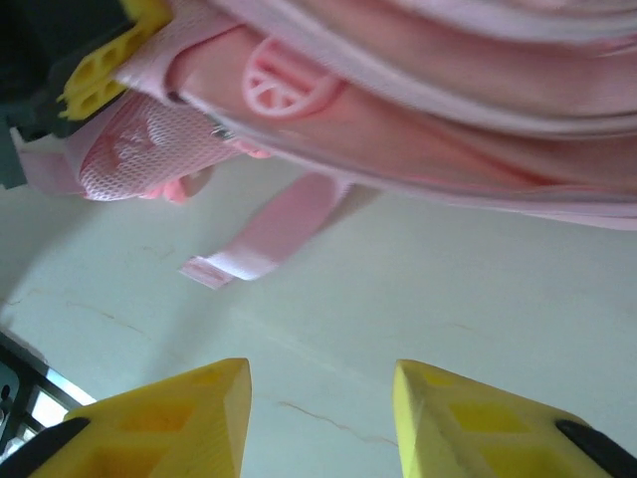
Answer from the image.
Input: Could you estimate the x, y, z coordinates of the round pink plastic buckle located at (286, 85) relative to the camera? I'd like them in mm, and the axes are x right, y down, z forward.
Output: (-10, -54, 138)
